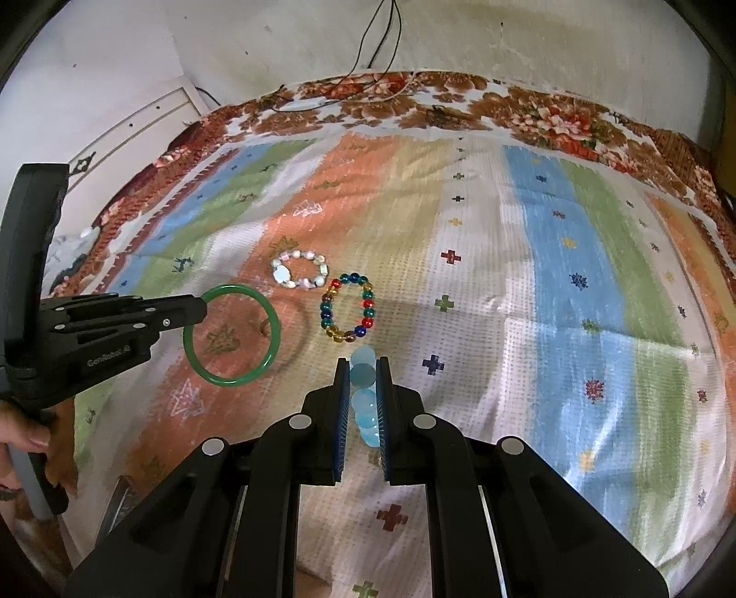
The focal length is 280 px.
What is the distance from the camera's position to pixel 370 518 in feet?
0.466

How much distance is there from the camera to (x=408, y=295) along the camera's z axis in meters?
0.245

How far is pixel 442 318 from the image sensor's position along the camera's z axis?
22.6 centimetres

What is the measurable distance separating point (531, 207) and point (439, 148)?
0.210m

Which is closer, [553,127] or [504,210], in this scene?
[504,210]

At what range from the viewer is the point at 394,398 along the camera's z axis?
0.088 m

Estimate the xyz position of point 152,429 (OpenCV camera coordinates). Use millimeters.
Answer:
(-196, 117, 183)

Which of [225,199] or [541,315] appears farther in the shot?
[225,199]

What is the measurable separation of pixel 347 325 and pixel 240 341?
101 mm

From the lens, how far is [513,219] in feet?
0.954

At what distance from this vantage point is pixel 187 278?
30.4 cm

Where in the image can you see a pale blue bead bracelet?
(364, 396)

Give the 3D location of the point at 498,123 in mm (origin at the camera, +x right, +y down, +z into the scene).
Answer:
(295, -399, 495)

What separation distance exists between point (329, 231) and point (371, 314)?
133 millimetres

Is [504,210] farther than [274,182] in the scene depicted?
No

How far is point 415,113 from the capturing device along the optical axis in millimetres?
556

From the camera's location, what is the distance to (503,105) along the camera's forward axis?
52.7cm
